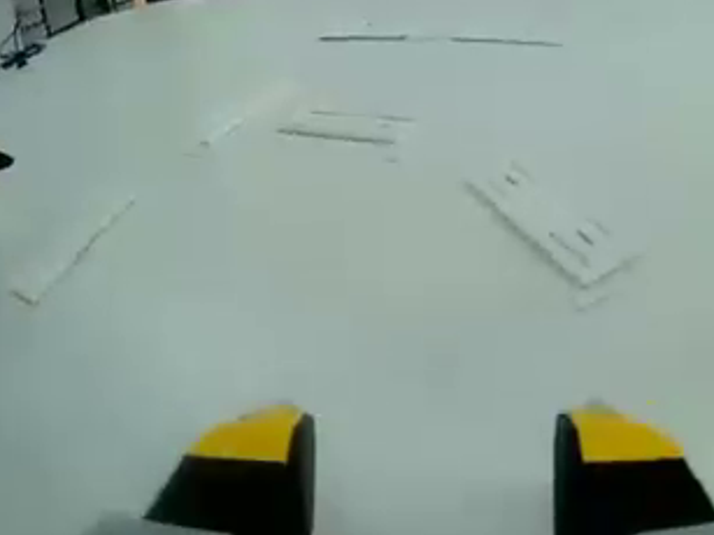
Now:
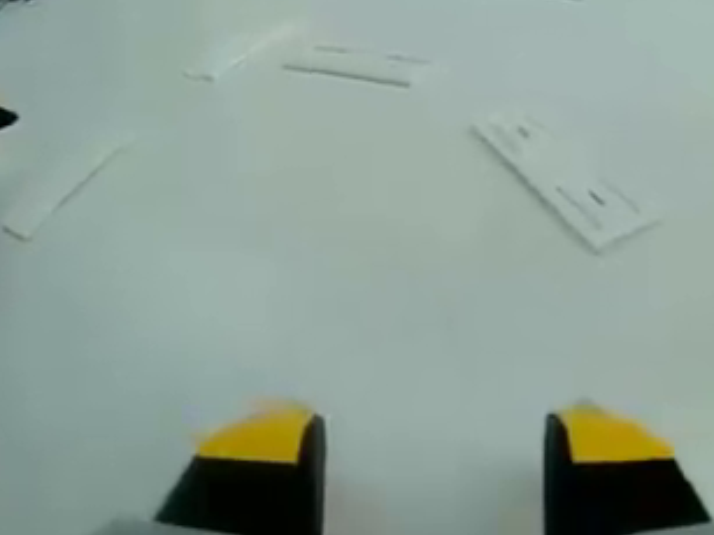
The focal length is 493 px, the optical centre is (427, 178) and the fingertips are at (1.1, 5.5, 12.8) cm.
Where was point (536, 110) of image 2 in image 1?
[522, 157]
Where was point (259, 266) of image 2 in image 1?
[259, 320]
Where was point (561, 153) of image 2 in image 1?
[549, 197]
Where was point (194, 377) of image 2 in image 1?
[199, 421]
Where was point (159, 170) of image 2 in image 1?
[159, 235]
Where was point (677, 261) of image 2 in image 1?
[667, 290]
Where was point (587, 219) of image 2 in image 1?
[577, 259]
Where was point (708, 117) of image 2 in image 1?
[689, 150]
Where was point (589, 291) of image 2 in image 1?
[581, 326]
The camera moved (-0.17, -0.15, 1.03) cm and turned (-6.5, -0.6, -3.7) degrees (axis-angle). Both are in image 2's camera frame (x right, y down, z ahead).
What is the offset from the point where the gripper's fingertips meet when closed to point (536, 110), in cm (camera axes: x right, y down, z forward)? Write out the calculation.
In image 1: (522, 157)
Lens distortion: small
With the camera's turn undone = (522, 157) rotated by (6.5, 0.6, 3.7) degrees = (531, 107)
Parallax in x = 531 - 536 = -5 px, too small to triangulate
Depth by eye: about 27.9 cm
Right of the camera: about 6.3 cm
Down from the camera: about -4.0 cm
Offset = (right, down, depth) - fingertips = (6.3, -4.0, 27.9) - (1.1, 5.5, 12.8) = (5.2, -9.5, 15.1) cm
Is that point where the fingertips would close? no
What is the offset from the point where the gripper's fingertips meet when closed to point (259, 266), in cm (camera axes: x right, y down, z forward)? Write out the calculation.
In image 1: (259, 320)
Lens distortion: too large to triangulate
Depth by eye: about 19.4 cm
Right of the camera: about -7.0 cm
Down from the camera: about 3.6 cm
Offset = (right, down, depth) - fingertips = (-7.0, 3.6, 19.4) - (1.1, 5.5, 12.8) = (-8.1, -1.9, 6.6) cm
Is that point where the fingertips would close? no
